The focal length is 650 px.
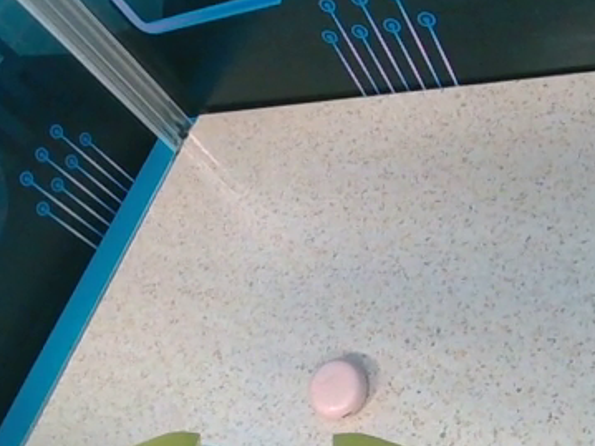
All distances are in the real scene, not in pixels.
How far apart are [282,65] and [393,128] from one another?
0.525 feet

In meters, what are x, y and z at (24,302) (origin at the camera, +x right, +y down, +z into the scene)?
(-0.338, 0.098, 0.781)

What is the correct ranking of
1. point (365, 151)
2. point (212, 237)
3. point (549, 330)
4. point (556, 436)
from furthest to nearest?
1. point (212, 237)
2. point (365, 151)
3. point (549, 330)
4. point (556, 436)

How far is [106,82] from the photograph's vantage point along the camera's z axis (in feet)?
2.818

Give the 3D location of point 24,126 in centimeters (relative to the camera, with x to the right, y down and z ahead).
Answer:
(-33.5, -11.8, 77.5)

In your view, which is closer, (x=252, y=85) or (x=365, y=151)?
(x=365, y=151)

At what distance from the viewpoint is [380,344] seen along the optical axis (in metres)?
0.549

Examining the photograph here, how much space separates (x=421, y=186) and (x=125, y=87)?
0.454 m

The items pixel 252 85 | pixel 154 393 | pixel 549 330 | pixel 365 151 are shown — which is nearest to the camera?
pixel 549 330

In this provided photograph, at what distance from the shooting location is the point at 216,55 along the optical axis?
2.582ft

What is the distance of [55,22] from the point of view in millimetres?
788

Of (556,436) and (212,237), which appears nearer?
(556,436)

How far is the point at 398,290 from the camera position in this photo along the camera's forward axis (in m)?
0.569

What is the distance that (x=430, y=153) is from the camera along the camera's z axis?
0.641 metres

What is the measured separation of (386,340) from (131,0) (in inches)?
19.59

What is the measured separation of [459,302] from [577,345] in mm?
96

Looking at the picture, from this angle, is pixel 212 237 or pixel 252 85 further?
pixel 252 85

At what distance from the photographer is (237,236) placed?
71.7 cm

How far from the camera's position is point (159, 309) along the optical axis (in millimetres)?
714

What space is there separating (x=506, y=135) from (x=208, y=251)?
335 mm

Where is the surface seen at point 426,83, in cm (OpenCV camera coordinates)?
(13.5, -14.6, 69.2)

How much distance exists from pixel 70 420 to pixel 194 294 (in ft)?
0.629

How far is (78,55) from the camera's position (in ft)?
2.706
